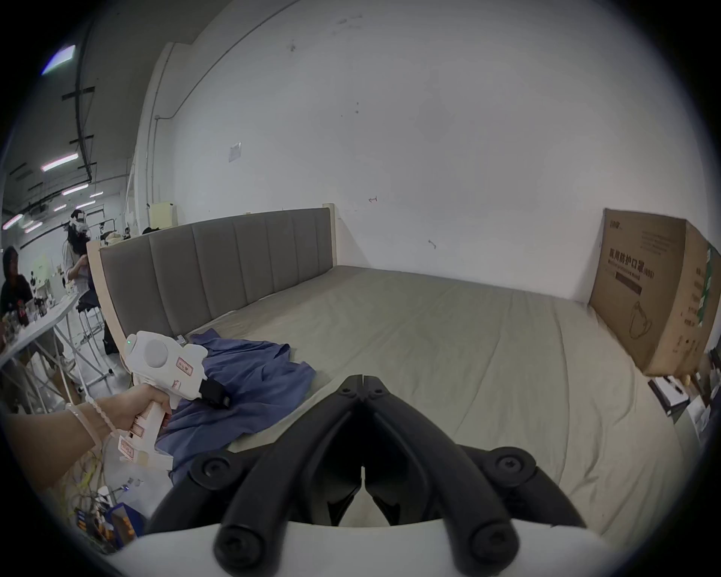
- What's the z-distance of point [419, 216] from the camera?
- approximately 1028mm
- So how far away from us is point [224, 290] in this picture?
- approximately 693mm
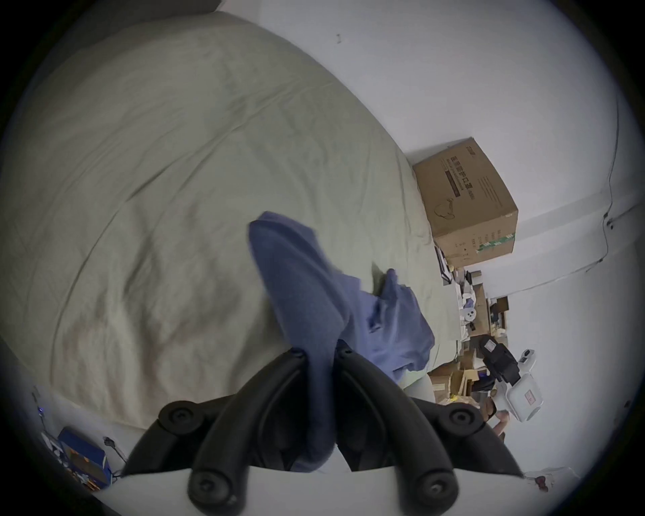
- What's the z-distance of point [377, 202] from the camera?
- approximately 440mm
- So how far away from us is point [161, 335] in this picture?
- approximately 105mm
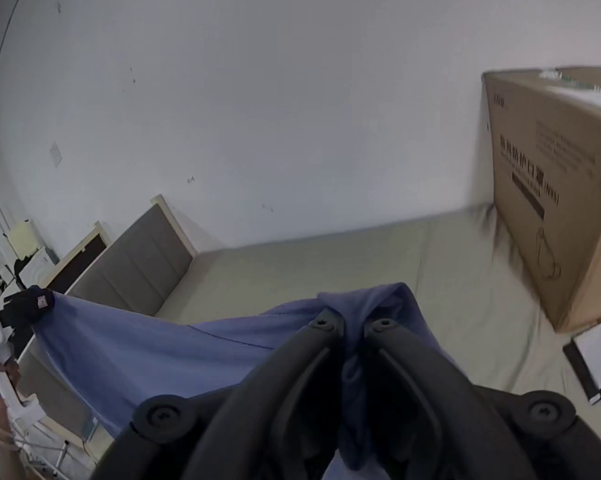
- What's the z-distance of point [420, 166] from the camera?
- approximately 839mm
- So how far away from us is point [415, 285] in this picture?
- approximately 712mm
